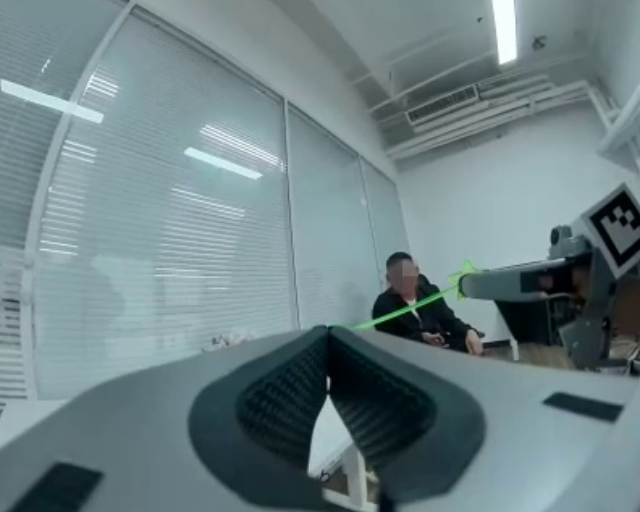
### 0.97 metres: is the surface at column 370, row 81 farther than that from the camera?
Yes

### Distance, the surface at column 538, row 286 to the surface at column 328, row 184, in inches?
Estimated: 64.6 inches.

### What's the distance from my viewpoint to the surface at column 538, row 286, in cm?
The surface at column 538, row 286 sits about 18.2 centimetres away.

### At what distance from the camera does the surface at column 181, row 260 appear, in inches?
32.8 inches from the camera.

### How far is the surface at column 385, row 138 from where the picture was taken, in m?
About 3.060 metres.

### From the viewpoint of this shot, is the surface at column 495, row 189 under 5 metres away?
Yes

